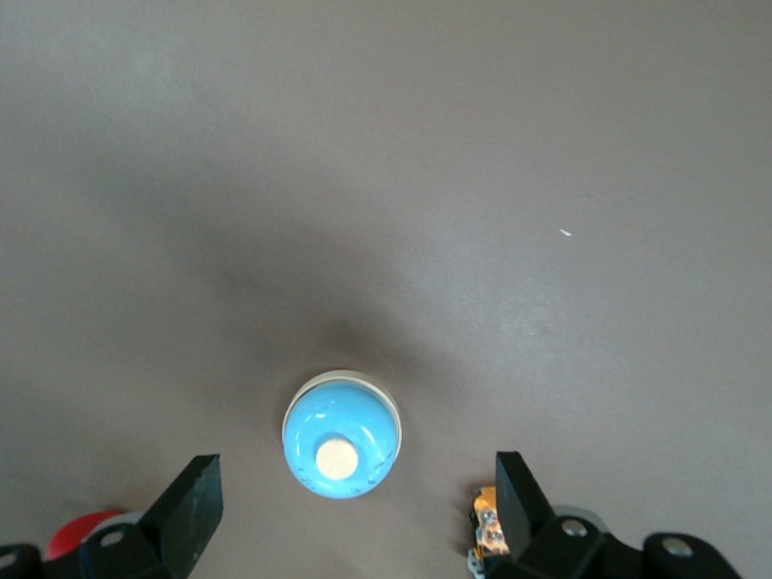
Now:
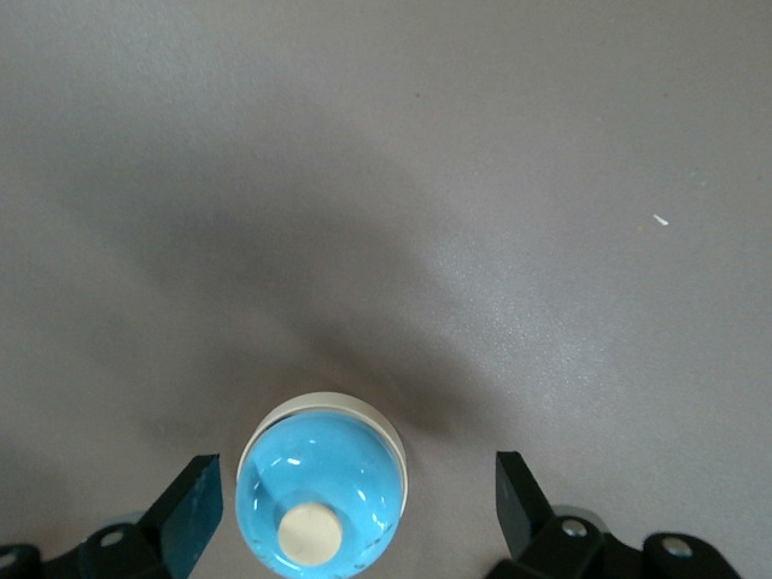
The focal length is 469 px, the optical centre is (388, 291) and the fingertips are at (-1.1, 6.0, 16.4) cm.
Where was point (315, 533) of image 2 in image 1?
[340, 457]
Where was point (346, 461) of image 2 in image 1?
[358, 414]
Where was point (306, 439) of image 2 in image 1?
[329, 401]
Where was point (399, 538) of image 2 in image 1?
[399, 470]
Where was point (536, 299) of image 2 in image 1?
[482, 294]
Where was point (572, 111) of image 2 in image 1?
[497, 161]
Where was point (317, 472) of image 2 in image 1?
[338, 420]
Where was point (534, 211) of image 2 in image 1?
[476, 232]
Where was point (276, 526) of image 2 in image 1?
[314, 456]
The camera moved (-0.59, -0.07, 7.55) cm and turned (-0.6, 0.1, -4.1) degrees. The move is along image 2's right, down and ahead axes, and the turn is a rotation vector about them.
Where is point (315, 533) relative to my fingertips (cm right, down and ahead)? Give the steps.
Match in image 1: (340, 457)
Lens distortion: small
Without the rotation = (340, 457) rotated by (0.6, -0.1, 4.1) degrees = (328, 448)
Parallax in y = 448 - 533 = -85 px
Pixels from centre = 448 - 291 = 157 px
Depth = (focal length * move down - pixels from centre * move ahead) / parallax = (469 * (-0.07) - 157 * 7.55) / (-85) = (-32.83 - 1185.35) / (-85) = -1218.18 / (-85) = 14.3 cm
Right of the camera = (x - centre x) * depth / focal length = (315 - 388) * 14.3 / 469 = -2.2 cm
Down from the camera = (y - centre y) * depth / focal length = (533 - 291) * 14.3 / 469 = 7.4 cm
Offset = (right, down, depth) - fingertips = (-2.2, 7.4, 14.3) - (-1.1, 6.0, 16.4) = (-1.1, 1.4, -2.1) cm
Between the fingers? maybe
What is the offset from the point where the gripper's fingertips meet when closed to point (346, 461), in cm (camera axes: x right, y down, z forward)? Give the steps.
Match in image 1: (358, 414)
Lens distortion: small
Without the rotation = (358, 414) rotated by (0.6, -0.1, 4.1) degrees = (349, 406)
Parallax in y = 406 - 461 = -55 px
Pixels from centre = 406 - 291 = 115 px
Depth = (focal length * move down - pixels from centre * move ahead) / parallax = (469 * (-0.07) - 115 * 7.55) / (-55) = (-32.83 - 868.25) / (-55) = -901.08 / (-55) = 16.4 cm
Right of the camera = (x - centre x) * depth / focal length = (346 - 388) * 16.4 / 469 = -1.5 cm
Down from the camera = (y - centre y) * depth / focal length = (461 - 291) * 16.4 / 469 = 5.9 cm
Offset = (right, down, depth) - fingertips = (-1.5, 5.9, 16.4) - (-1.1, 6.0, 16.4) = (-0.4, -0.1, 0.0) cm
Between the fingers? yes
